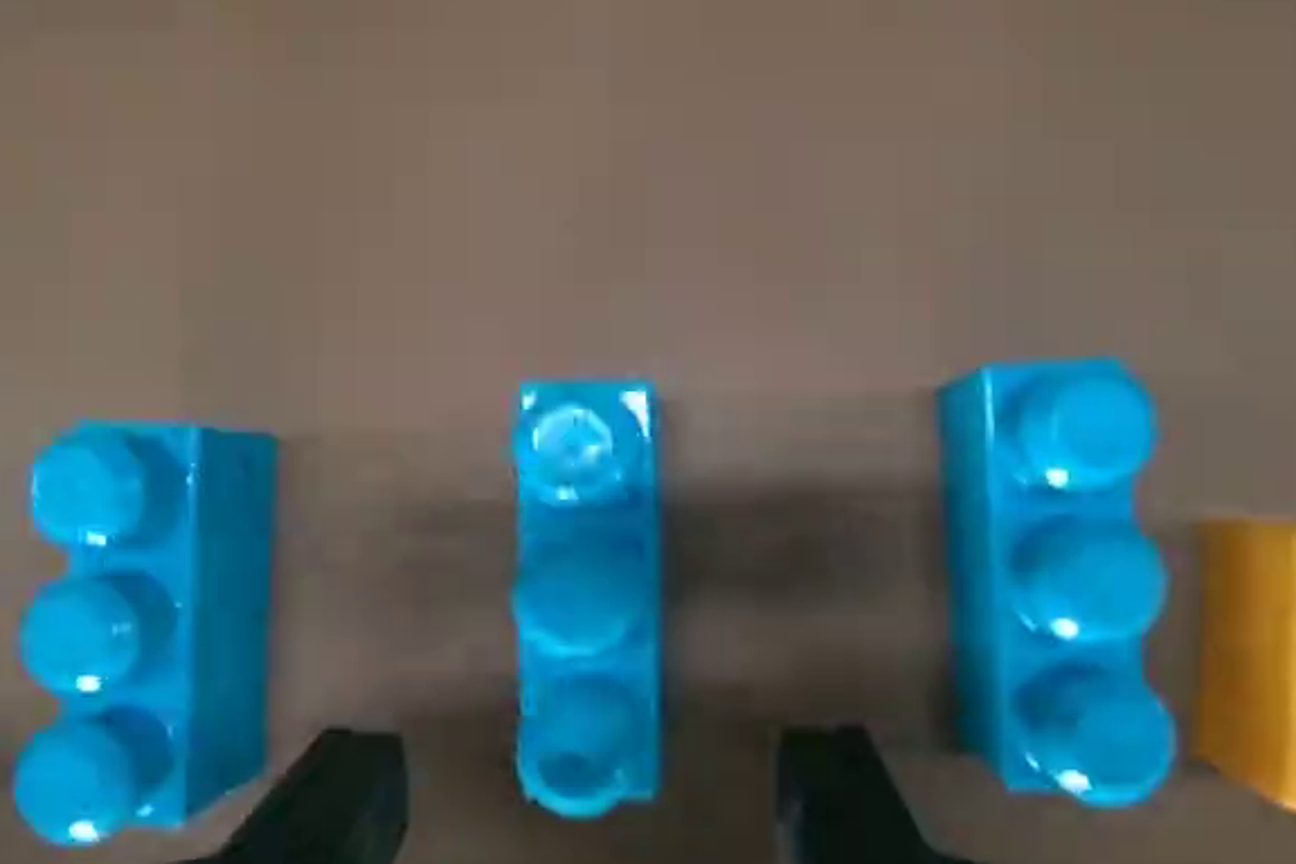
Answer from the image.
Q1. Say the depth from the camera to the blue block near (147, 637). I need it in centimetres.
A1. 19.2

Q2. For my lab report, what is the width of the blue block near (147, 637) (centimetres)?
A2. 5.8

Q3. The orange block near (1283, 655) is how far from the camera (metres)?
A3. 0.194

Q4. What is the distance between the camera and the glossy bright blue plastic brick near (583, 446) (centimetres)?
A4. 18.4

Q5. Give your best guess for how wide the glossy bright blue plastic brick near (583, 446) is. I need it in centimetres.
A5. 3.2

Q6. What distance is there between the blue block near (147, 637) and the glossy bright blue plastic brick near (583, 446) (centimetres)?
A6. 10.7

